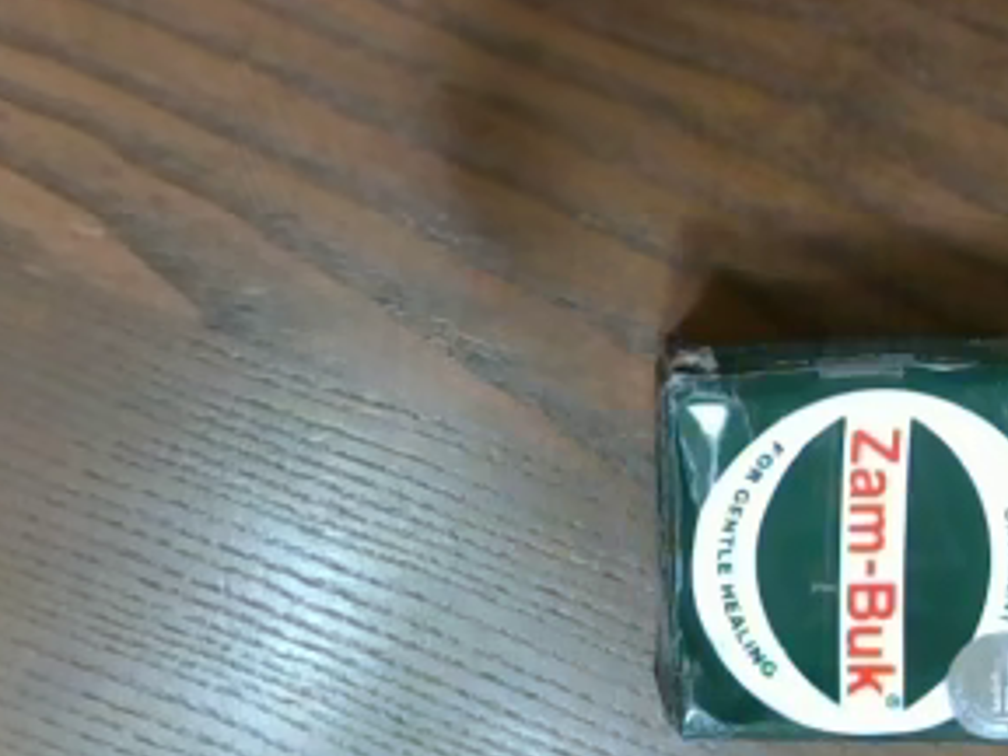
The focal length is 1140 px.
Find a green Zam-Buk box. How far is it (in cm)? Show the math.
Location: (866, 463)
Edges: (873, 348), (873, 736)
Span in pixels = 736 − 348 = 388 px
Real span ≈ 6.1 cm
Depth = focal length × real span / span in pixels = 1140 × 6.1 / 388 = 17.9 cm
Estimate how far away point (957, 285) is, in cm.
19.0
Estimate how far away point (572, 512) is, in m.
0.205
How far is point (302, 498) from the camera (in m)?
0.210
